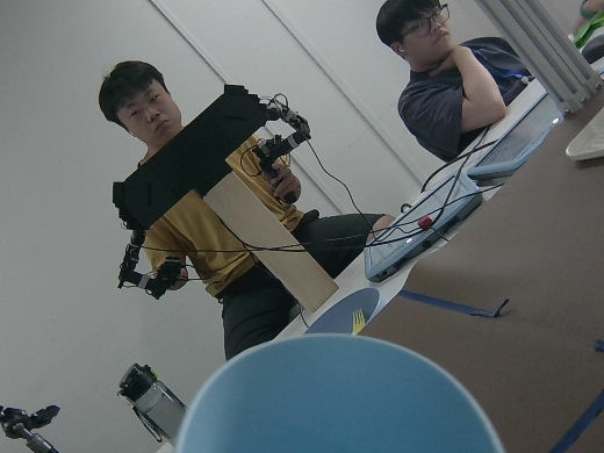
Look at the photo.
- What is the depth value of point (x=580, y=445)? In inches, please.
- 13.2 inches or so.
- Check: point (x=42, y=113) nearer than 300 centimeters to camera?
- yes
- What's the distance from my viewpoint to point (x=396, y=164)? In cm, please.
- Roughly 281.9 centimeters from the viewpoint.
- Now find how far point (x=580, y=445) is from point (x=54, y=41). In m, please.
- roughly 2.658 meters
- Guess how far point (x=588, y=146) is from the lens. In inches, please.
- Somewhere near 26.3 inches.
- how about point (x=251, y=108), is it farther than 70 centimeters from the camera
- yes
